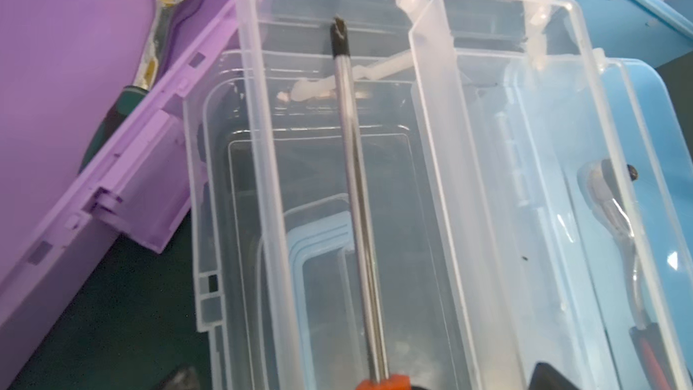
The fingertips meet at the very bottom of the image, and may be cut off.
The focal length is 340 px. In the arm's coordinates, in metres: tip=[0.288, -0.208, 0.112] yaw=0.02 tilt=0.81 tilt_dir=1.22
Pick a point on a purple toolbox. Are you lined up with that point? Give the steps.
Purple toolbox: pixel (21, 4)
Where the gripper would land if lowered vertically: (364, 389)
Error right in the image ≈ -0.154 m
Error up in the image ≈ 0.162 m
Image right, in the arm's axes = (cos(yaw), sin(yaw)) = (cos(0.02), sin(0.02)) = (1.000, 0.020)
Image up, in the arm's axes = (-sin(yaw), cos(yaw)) = (-0.020, 1.000)
Move = error right × image right + error up × image up = -0.154 × (1.000, 0.020) + 0.162 × (-0.020, 1.000) = (-0.157, 0.159) m
New position = tip + move = (0.288, -0.208) + (-0.157, 0.159) = (0.131, -0.049) m
Length of the move = √((-0.157)² + 0.159²) = 0.223 m
Lined up (within 0.02 m)? 0.223 ≥ 0.02, so no
